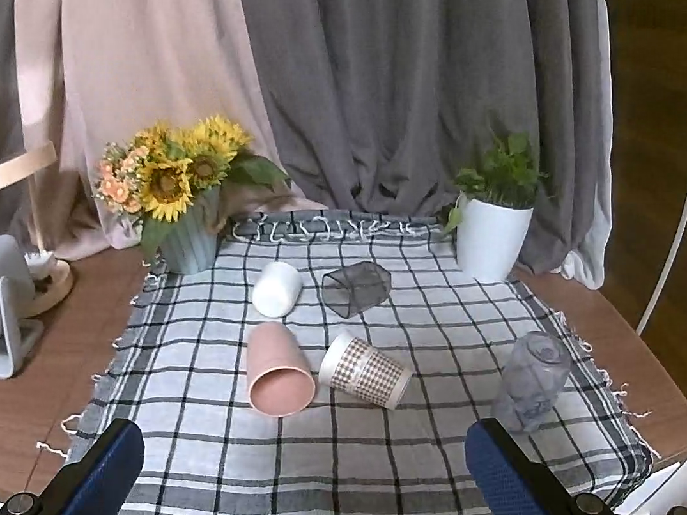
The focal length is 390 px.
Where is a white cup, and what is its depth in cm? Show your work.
Position in the image: (278, 287)
Opposite edges: (257, 280), (297, 300)
Apparent size = √((297 - 257)² + (300 - 280)²) = 45 px
True size ≈ 6.6 cm
Distance from the camera = focal length · true size / apparent size = 390 · 6.6 / 45 = 57.2 cm
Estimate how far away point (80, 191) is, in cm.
76.4
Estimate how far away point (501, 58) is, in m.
0.531
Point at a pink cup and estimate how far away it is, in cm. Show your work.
Position in the image: (282, 384)
Opposite edges: (276, 321), (283, 416)
Apparent size = √((283 - 276)² + (416 - 321)²) = 95 px
True size ≈ 11.7 cm
Distance from the camera = focal length · true size / apparent size = 390 · 11.7 / 95 = 48.0 cm
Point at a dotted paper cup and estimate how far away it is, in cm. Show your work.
Position in the image: (353, 367)
Opposite edges: (326, 353), (402, 394)
Apparent size = √((402 - 326)² + (394 - 353)²) = 86 px
True size ≈ 9.6 cm
Distance from the camera = focal length · true size / apparent size = 390 · 9.6 / 86 = 43.5 cm
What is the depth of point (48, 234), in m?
0.746
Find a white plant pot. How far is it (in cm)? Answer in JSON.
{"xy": [491, 232], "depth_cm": 60.6}
